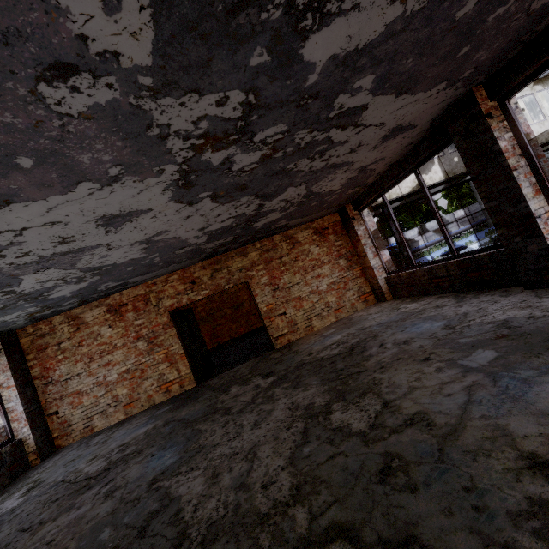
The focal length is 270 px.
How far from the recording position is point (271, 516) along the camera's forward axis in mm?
2012

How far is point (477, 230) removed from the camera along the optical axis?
117 ft

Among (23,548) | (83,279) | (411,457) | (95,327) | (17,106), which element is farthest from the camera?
(95,327)

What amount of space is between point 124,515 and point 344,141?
5.32 metres

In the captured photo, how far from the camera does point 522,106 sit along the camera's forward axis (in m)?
17.7

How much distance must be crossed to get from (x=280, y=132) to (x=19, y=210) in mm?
2804

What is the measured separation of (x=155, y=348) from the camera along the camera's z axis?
297 inches

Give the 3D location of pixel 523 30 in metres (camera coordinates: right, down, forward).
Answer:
(2.89, -2.83, 3.18)

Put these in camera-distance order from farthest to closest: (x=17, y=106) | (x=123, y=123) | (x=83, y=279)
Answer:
(x=83, y=279), (x=123, y=123), (x=17, y=106)

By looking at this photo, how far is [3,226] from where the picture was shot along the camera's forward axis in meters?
2.81

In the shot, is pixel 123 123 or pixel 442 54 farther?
pixel 442 54

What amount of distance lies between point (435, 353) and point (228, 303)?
46.8ft

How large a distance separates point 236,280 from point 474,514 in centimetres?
716

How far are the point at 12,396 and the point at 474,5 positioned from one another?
10224 millimetres

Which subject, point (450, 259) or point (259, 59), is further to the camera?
point (450, 259)

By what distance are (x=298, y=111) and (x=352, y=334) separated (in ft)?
15.4

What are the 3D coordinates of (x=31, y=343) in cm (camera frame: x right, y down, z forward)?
(-627, 178, 708)

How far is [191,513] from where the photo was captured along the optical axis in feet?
7.91

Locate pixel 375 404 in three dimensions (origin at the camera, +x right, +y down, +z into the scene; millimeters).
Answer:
(1076, 1387, 2930)

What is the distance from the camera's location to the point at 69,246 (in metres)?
3.82

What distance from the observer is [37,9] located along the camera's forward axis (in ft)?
4.35

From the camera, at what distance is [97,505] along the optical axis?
324cm
